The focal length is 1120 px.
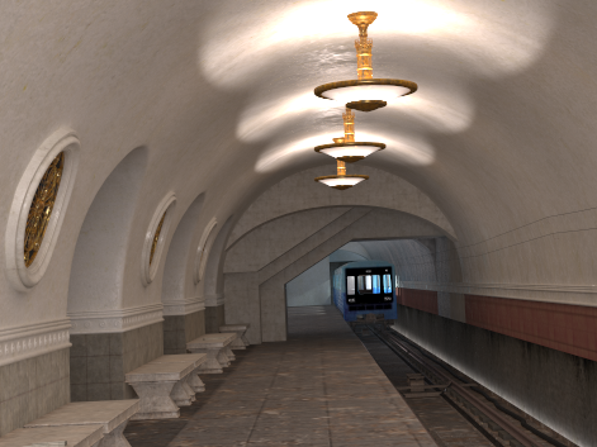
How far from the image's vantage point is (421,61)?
12.9 meters

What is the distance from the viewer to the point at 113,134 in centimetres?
971

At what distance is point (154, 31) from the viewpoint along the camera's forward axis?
27.8 ft

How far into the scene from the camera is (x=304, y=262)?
1086 inches

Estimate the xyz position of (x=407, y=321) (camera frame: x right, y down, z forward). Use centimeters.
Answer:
(425, 379, 4376)

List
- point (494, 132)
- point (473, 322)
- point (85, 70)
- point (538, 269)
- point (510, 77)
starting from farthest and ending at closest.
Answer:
point (473, 322) > point (538, 269) > point (494, 132) > point (510, 77) > point (85, 70)

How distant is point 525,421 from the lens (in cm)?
1810

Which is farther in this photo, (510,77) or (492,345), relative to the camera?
(492,345)

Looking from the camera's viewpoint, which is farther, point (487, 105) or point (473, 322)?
point (473, 322)

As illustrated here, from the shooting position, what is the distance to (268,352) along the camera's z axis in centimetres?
2326

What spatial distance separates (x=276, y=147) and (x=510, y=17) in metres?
9.64

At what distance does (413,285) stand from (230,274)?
13.4 meters

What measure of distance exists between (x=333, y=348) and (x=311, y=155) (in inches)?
162

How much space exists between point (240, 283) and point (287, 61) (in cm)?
1475

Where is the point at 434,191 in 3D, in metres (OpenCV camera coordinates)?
(2.88, -0.68, 23.77)

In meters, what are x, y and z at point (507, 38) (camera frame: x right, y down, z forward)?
(2.01, -1.78, 10.66)

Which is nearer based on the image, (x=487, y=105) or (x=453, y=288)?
(x=487, y=105)

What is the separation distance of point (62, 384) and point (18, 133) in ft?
9.95

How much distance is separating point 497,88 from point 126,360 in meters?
5.20

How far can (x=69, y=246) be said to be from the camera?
9.69 metres

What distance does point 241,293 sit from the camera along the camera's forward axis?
87.7 feet

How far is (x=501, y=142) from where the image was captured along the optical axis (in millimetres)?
15126

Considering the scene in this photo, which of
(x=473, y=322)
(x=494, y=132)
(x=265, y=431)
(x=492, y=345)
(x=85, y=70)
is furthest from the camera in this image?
(x=473, y=322)
